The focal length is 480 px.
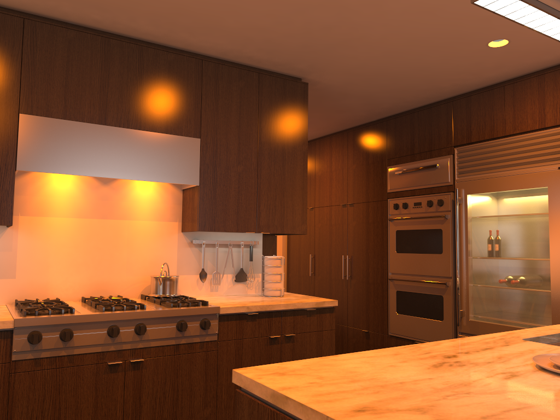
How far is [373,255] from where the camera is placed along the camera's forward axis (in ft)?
16.0

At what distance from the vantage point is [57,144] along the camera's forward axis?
109 inches

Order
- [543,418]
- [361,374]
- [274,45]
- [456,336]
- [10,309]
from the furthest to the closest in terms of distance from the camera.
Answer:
[456,336] > [274,45] > [10,309] > [361,374] > [543,418]

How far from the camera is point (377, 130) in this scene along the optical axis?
4.92 m

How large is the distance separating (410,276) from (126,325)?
2.75 meters

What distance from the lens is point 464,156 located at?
13.2 ft

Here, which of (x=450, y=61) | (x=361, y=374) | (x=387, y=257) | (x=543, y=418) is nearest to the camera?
(x=543, y=418)

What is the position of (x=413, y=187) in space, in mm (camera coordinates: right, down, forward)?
(1230, -204, 4462)

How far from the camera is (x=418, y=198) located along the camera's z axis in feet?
14.4

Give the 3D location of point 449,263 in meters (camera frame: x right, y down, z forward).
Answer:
(1.43, 0.45, 4.08)

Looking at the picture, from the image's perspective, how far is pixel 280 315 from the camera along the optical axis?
3113 millimetres

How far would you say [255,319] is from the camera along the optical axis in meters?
3.01

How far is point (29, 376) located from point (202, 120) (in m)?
1.82

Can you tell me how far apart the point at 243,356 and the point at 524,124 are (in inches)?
103

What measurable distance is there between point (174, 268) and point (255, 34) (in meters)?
1.67

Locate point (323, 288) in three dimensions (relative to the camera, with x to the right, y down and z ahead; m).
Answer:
(0.50, 0.90, 5.54)

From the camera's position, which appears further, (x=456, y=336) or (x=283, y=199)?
(x=456, y=336)

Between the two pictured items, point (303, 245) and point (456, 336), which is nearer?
point (456, 336)

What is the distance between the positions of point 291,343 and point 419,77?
2215 millimetres

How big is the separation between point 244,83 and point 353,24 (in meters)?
0.93

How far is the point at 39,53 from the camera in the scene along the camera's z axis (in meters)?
2.76

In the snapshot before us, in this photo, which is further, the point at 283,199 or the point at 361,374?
the point at 283,199

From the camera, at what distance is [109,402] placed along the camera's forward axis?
8.28 ft
